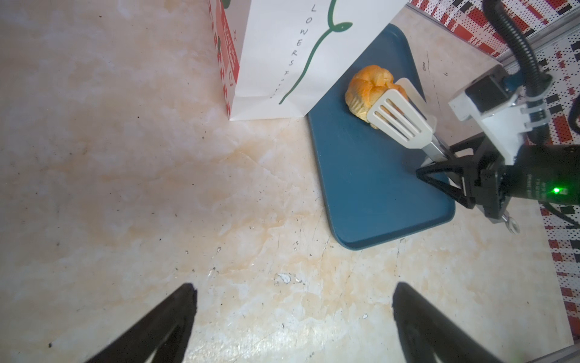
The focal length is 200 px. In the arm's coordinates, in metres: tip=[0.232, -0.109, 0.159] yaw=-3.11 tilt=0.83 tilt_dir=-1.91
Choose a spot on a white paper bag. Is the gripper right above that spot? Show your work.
White paper bag: pixel (288, 46)
Going straight down, the gripper lands at: (241, 266)
Error right in the image ≈ 0.006 m
Error up in the image ≈ 0.166 m
Image right, in the arm's axes = (cos(yaw), sin(yaw)) = (cos(-3.11), sin(-3.11)) = (-1.000, -0.032)
Image up, in the arm's axes = (-sin(yaw), cos(yaw)) = (0.032, -1.000)
Move = error right × image right + error up × image up = 0.006 × (-1.000, -0.032) + 0.166 × (0.032, -1.000) = (-0.001, -0.166) m
Goal = tip + move = (0.232, -0.109) + (-0.001, -0.166) = (0.231, -0.275) m
Length of the move = √((-0.001)² + (-0.166)²) = 0.166 m
Lined up (within 0.02 m)? 0.166 ≥ 0.02, so no
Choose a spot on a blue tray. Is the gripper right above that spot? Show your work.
Blue tray: pixel (381, 204)
Going straight down, the gripper lands at: (241, 266)
Error right in the image ≈ 0.208 m
Error up in the image ≈ 0.077 m
Image right, in the arm's axes = (cos(yaw), sin(yaw)) = (cos(-3.11), sin(-3.11)) = (-1.000, -0.032)
Image up, in the arm's axes = (-sin(yaw), cos(yaw)) = (0.032, -1.000)
Move = error right × image right + error up × image up = 0.208 × (-1.000, -0.032) + 0.077 × (0.032, -1.000) = (-0.206, -0.084) m
Goal = tip + move = (0.232, -0.109) + (-0.206, -0.084) = (0.026, -0.193) m
Length of the move = √((-0.206)² + (-0.084)²) = 0.222 m
Lined up (within 0.02 m)? 0.222 ≥ 0.02, so no
